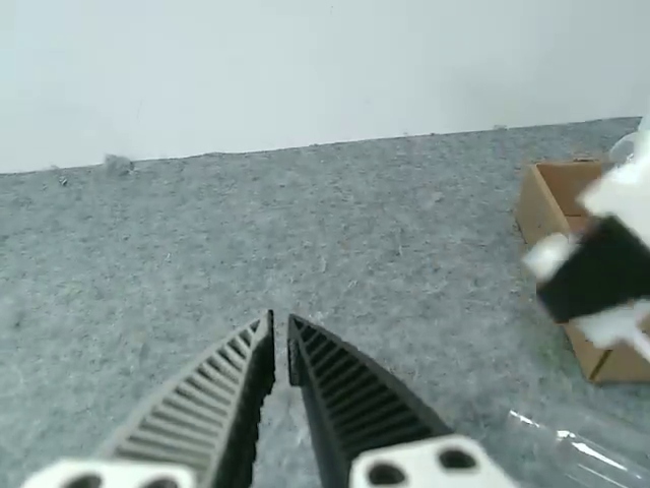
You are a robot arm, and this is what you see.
Which of the point at column 15, row 132 and the point at column 203, row 449 is at the front, depth-wise?
The point at column 203, row 449, by the look of it.
Which of the point at column 152, row 253 and the point at column 625, row 31 is at the front, depth-wise?
The point at column 152, row 253, by the look of it.
What's the spatial distance between the point at column 203, row 449 and the point at column 15, row 132? Report lengths in meters.
I'd say 0.679 m.
Any idea how far the point at column 625, row 31 is from the point at column 152, row 253? Report lengths in meters.
I get 0.588 m.
what depth is the point at column 186, row 49 at
Report lengths in meters.
Roughly 0.551 m.
Camera-to-point at column 165, row 184 range? Report lengths in meters.
It's 0.549 m away.
